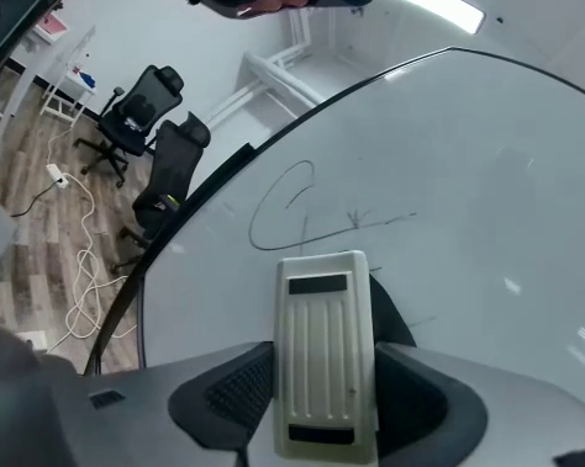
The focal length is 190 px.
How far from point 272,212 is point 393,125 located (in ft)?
0.58

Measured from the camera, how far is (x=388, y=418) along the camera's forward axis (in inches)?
1.99

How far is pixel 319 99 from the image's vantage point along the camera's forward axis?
169.9cm

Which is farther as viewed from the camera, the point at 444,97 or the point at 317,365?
the point at 444,97

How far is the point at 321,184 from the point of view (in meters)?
0.19

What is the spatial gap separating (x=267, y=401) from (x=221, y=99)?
3262mm

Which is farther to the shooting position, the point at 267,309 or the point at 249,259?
the point at 249,259

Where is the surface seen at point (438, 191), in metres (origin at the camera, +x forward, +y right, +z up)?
(0.121, 0.114, 0.037)

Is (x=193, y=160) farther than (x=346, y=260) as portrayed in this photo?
Yes

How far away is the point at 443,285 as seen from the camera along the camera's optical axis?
0.09 meters

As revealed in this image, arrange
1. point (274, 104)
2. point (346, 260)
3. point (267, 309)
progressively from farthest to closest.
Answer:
point (274, 104), point (267, 309), point (346, 260)

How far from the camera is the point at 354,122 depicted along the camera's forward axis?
227mm

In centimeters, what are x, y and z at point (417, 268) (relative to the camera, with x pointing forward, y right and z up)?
(10.3, 8.1, -2.1)

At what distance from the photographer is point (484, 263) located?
0.08m

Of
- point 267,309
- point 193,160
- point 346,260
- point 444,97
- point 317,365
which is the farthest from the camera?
point 193,160

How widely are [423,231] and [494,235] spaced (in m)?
0.05

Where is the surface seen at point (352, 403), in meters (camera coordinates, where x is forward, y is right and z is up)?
(0.061, 0.024, -0.076)

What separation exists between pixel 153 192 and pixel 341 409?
141.9cm

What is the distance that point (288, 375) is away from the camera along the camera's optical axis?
0.08 meters

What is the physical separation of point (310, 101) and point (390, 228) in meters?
2.16

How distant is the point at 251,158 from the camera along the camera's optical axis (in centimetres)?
30.7

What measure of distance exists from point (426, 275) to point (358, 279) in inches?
1.99

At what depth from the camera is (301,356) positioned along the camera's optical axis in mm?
80
